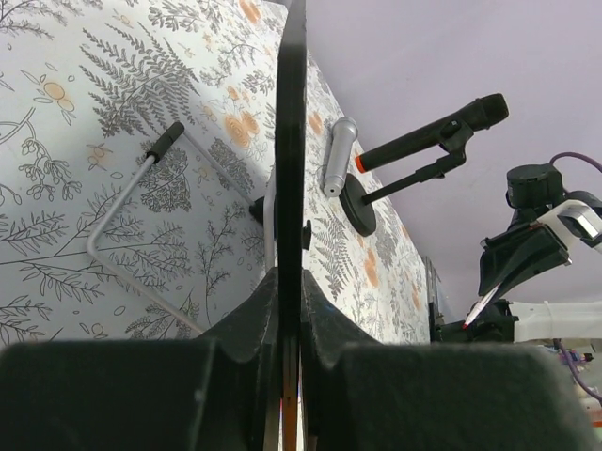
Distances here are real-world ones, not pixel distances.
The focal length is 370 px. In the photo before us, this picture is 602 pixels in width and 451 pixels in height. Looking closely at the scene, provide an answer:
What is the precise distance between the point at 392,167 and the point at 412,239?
0.691 ft

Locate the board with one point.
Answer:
(293, 141)

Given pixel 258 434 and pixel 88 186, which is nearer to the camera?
pixel 258 434

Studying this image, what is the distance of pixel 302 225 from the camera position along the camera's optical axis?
0.09m

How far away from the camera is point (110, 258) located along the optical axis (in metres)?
0.21

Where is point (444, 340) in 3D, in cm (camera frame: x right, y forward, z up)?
(30.6, 74.3, -22.6)

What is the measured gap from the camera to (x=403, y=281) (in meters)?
0.73

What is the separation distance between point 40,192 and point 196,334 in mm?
124

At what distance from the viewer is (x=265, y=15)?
638 mm

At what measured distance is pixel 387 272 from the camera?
656 mm

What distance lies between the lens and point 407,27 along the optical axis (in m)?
0.78

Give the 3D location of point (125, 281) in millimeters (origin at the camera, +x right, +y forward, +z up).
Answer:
(-99, 215, -31)

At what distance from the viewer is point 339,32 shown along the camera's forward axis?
81.9 cm

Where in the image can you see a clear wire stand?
(112, 211)

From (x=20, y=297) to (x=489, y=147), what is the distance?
36.05 inches

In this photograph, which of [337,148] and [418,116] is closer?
[337,148]

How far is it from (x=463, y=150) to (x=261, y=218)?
364 millimetres

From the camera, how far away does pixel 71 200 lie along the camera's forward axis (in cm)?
20.7

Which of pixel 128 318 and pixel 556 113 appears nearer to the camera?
pixel 128 318
